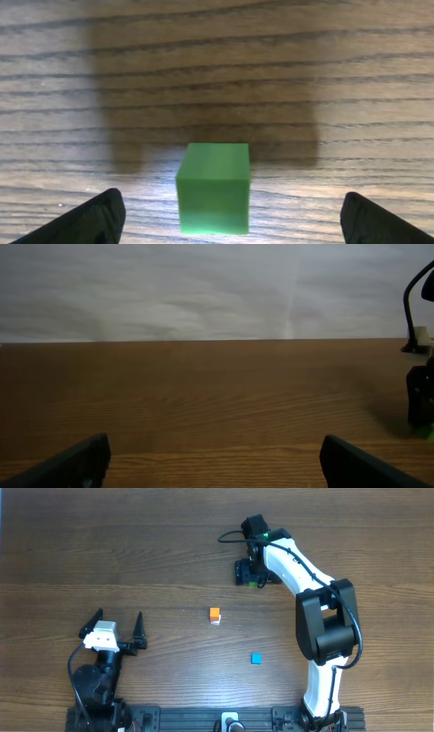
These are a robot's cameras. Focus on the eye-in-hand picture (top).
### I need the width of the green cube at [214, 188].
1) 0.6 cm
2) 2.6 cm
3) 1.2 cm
2) 2.6 cm

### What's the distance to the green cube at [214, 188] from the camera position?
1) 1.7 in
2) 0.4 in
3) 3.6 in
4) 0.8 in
3) 3.6 in

